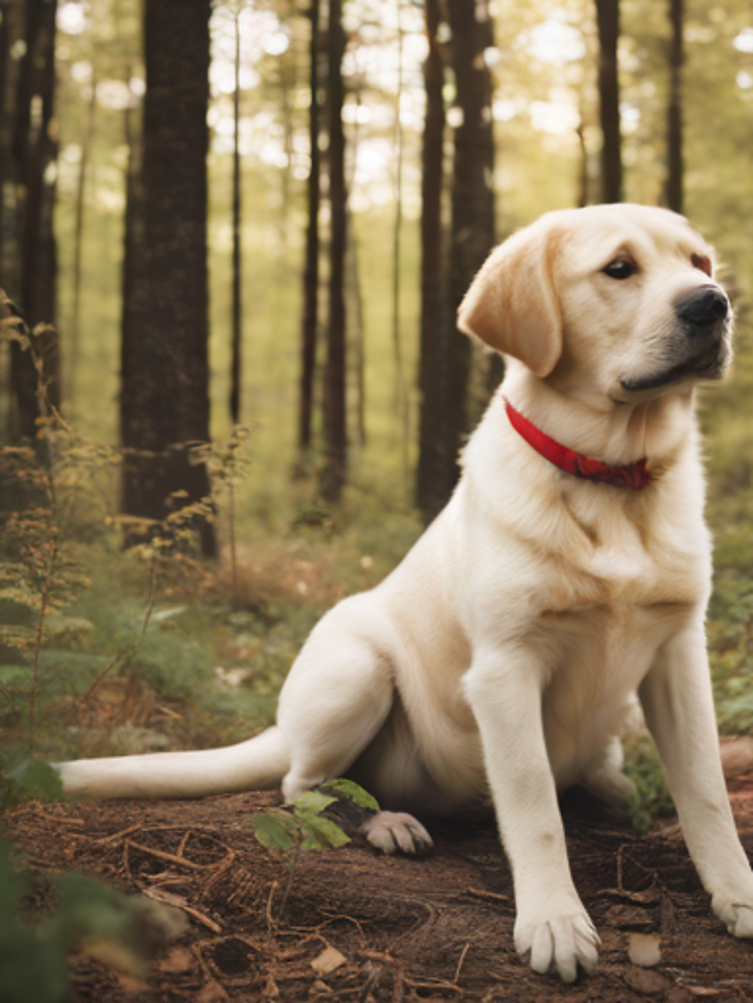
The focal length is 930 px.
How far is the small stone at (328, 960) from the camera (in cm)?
220.3
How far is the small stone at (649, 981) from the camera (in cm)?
219.3
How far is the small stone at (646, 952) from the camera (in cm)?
236.1
